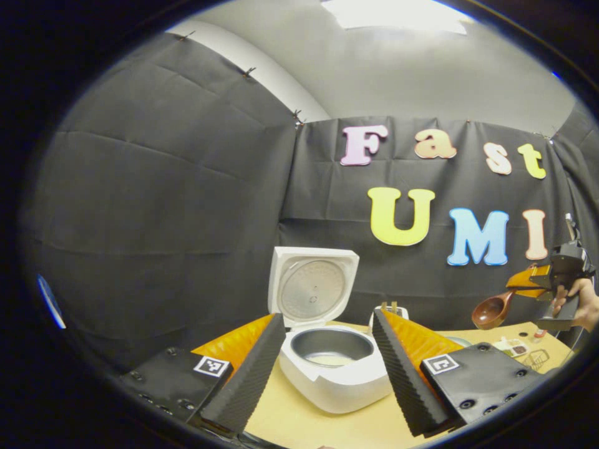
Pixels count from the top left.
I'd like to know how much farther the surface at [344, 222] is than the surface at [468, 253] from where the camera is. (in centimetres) 36.4 cm behind.
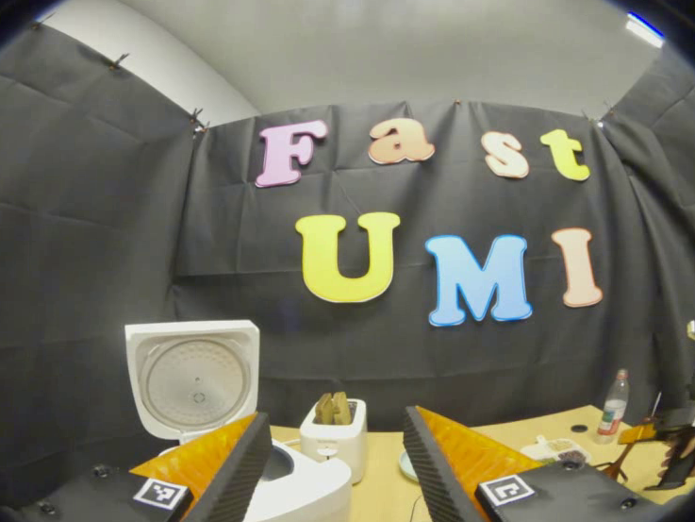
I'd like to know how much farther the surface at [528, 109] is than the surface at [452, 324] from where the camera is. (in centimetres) 16.1 cm behind.
